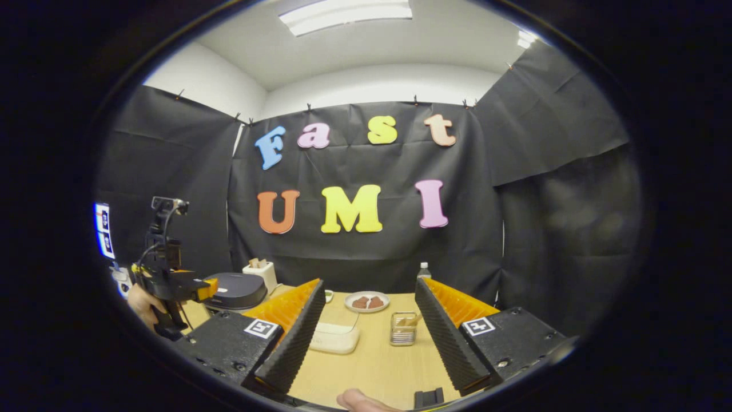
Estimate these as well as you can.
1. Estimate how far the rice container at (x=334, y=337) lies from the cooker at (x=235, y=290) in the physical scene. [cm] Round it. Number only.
32
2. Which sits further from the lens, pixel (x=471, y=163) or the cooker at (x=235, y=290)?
pixel (x=471, y=163)
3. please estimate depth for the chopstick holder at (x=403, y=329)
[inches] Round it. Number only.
15
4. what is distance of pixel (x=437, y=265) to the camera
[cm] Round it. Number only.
94
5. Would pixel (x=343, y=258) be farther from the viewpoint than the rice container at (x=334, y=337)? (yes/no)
yes
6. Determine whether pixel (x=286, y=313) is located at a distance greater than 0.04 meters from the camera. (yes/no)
yes
